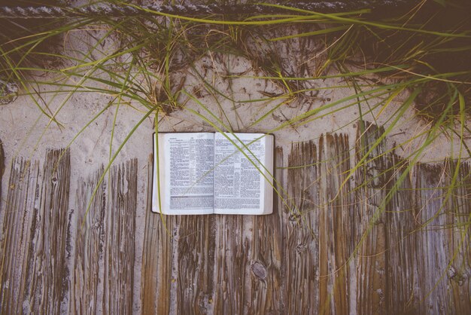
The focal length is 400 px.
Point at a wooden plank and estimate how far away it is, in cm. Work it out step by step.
Position in the image: (430, 241)
Edge pixels: (429, 166), (432, 312)
Apparent span = sqrt((432 - 429)^2 + (312 - 166)^2) = 146 px
Real span: about 37.9 cm
Depth = focal length * real span / apparent span = 400 * 37.9 / 146 = 103.8 cm
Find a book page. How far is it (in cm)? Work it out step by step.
Position in the image: (186, 173)
Edge pixels: (184, 213), (187, 133)
Apparent span = sqrt((187 - 184)^2 + (213 - 133)^2) = 80 px
Real span: about 20.8 cm
Depth = focal length * real span / apparent span = 400 * 20.8 / 80 = 104.0 cm
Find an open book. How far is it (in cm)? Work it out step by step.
Position in the image: (214, 173)
Edge pixels: (153, 175), (272, 172)
Apparent span = sqrt((272 - 153)^2 + (175 - 172)^2) = 119 px
Real span: about 31.0 cm
Depth = focal length * real span / apparent span = 400 * 31.0 / 119 = 104.2 cm
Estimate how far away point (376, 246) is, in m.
1.027
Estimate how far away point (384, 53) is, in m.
0.988
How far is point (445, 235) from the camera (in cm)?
102.8
